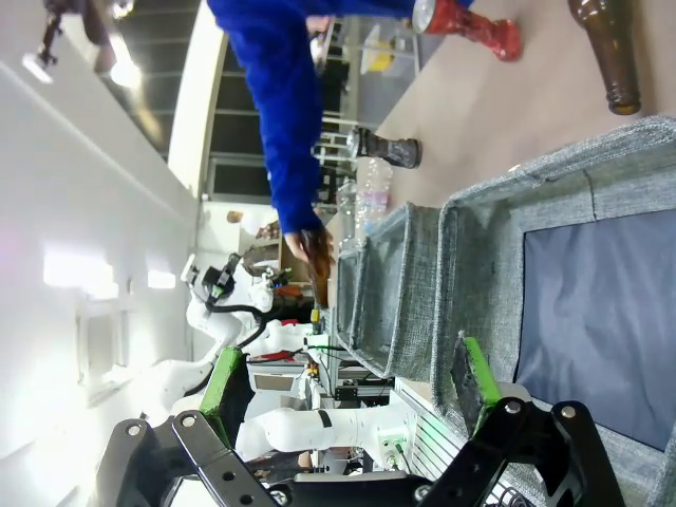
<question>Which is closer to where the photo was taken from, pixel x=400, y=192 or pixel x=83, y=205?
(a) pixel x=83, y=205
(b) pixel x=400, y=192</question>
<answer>b</answer>
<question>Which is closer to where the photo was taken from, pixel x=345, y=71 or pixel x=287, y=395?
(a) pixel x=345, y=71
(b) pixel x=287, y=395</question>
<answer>b</answer>
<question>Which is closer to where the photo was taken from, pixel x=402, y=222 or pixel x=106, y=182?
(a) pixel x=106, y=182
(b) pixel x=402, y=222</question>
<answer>b</answer>
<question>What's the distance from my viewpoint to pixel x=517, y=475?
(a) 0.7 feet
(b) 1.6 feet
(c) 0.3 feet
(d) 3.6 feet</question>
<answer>a</answer>
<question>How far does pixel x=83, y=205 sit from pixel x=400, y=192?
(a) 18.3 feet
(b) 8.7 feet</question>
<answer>b</answer>
